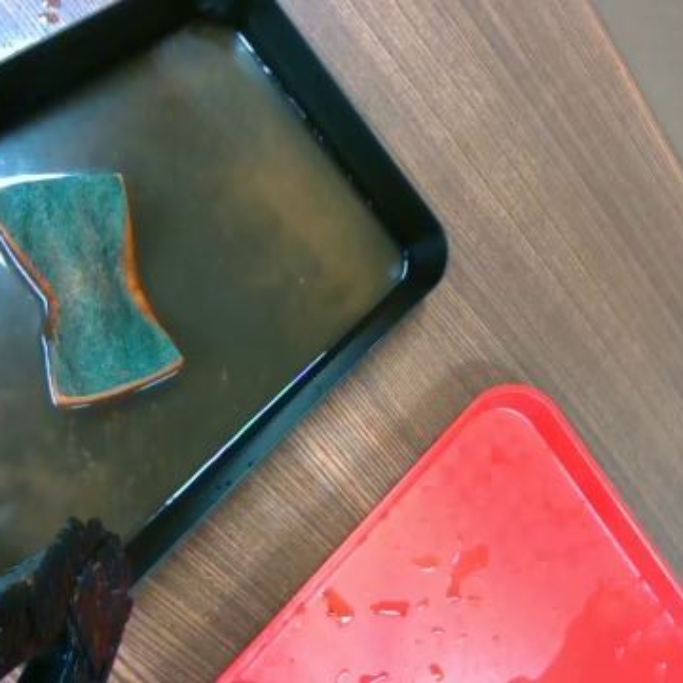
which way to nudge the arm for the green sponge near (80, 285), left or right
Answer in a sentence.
Horizontally, the green sponge near (80, 285) is offset from the gripper to the left.
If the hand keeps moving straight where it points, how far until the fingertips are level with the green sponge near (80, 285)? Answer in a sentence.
Ignoring sideways offset, the green sponge near (80, 285) is ahead of the fingertips along the gripper's pointing direction by 16.1 cm.
